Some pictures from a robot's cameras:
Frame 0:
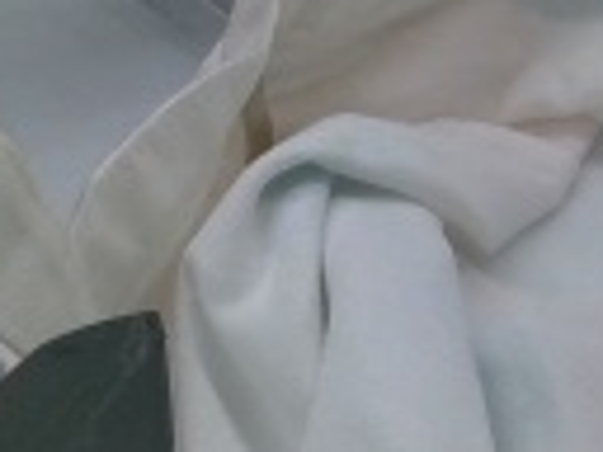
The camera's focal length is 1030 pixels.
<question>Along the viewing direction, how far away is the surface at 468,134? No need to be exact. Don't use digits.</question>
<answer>twenty-eight centimetres</answer>
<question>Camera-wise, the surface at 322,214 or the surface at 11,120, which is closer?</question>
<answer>the surface at 322,214</answer>
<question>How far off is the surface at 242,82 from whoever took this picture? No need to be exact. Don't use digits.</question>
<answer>twenty-four centimetres</answer>
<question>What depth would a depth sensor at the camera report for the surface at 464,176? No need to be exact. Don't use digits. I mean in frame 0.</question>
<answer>twenty-six centimetres</answer>
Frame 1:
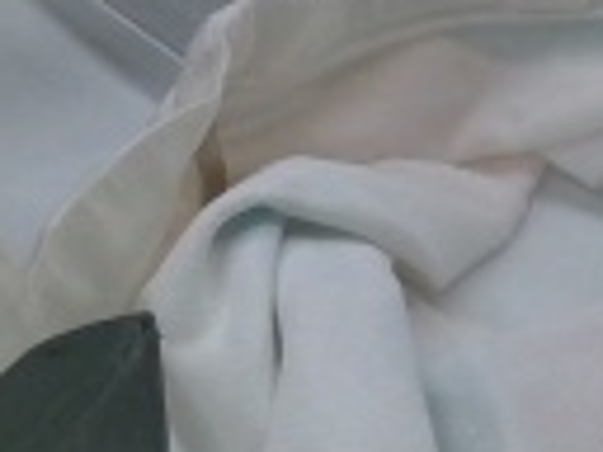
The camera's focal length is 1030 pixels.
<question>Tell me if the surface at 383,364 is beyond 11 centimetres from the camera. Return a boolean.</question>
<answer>true</answer>
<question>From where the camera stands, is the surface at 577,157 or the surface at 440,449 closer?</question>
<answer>the surface at 440,449</answer>
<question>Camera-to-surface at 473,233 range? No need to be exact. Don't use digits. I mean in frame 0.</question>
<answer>twenty-six centimetres</answer>
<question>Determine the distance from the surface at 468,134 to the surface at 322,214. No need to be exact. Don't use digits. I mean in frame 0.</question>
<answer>eight centimetres</answer>
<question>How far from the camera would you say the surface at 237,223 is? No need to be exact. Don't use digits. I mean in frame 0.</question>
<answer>twenty-one centimetres</answer>
